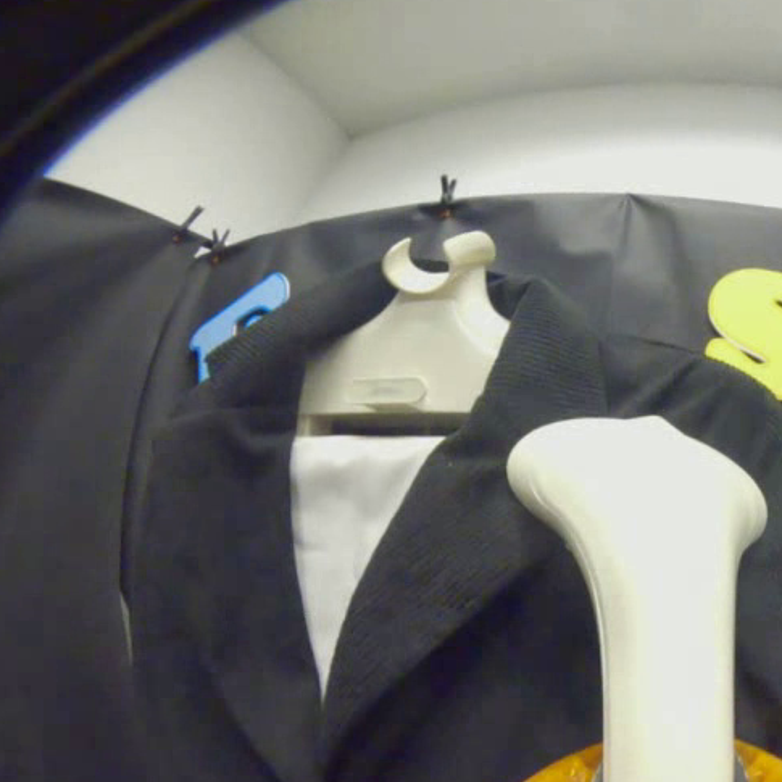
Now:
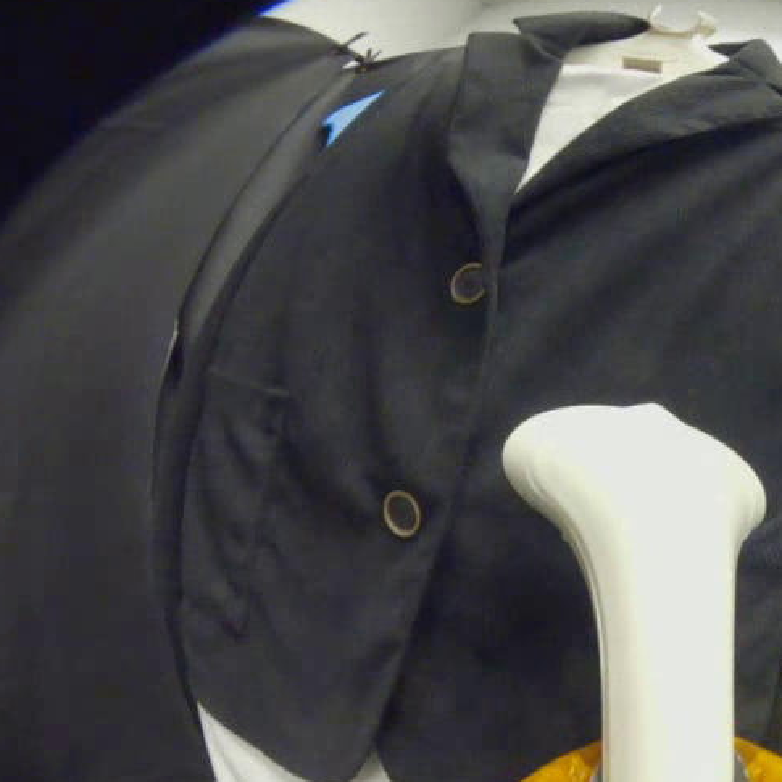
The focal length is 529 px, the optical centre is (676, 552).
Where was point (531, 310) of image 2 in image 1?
out of view
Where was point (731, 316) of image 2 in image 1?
out of view
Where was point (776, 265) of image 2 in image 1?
out of view
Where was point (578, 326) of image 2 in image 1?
out of view
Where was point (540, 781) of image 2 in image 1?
on the gripper
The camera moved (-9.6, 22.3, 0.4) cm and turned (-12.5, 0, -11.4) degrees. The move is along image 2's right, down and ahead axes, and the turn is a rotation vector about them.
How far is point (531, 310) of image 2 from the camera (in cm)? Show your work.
In image 1: out of view, so can't triangulate
Depth ≈ 20.7 cm
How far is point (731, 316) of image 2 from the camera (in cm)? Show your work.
In image 1: out of view, so can't triangulate
Depth ≈ 22.3 cm
